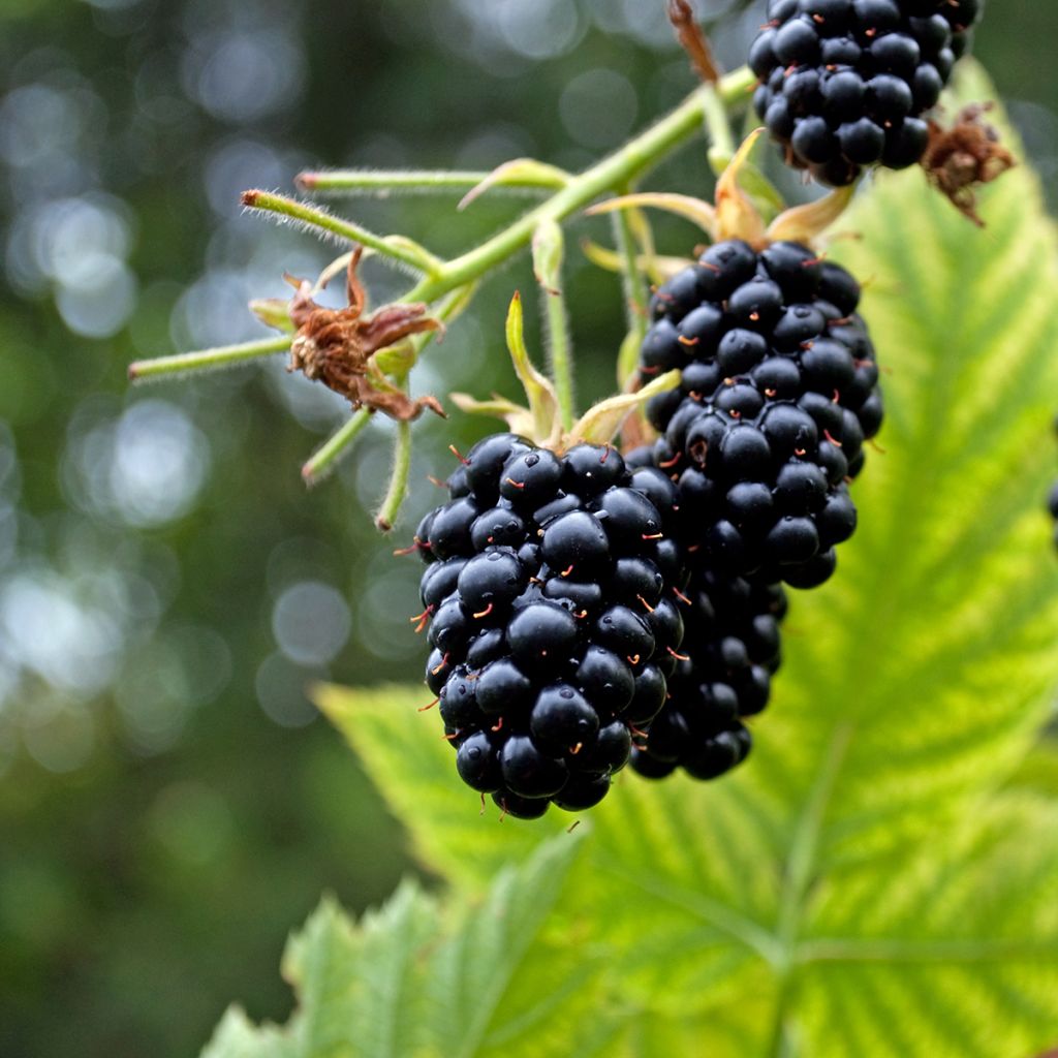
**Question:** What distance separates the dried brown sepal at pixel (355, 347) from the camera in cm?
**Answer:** 14.8cm

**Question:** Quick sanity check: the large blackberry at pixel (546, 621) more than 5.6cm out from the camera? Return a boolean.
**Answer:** true

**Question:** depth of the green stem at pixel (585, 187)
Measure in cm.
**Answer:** 16.4cm

